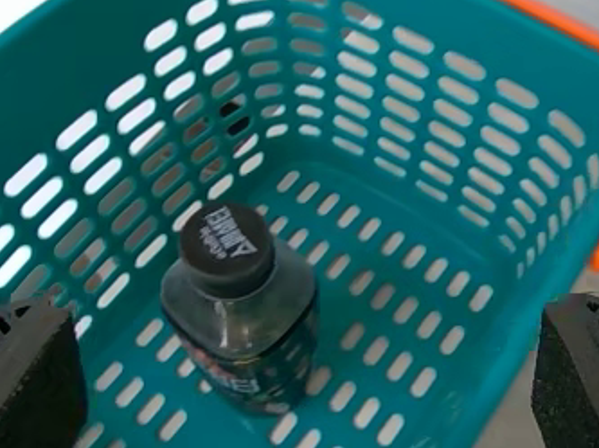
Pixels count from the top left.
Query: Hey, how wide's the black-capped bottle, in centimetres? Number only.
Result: 7.0
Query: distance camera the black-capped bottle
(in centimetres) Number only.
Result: 31.2
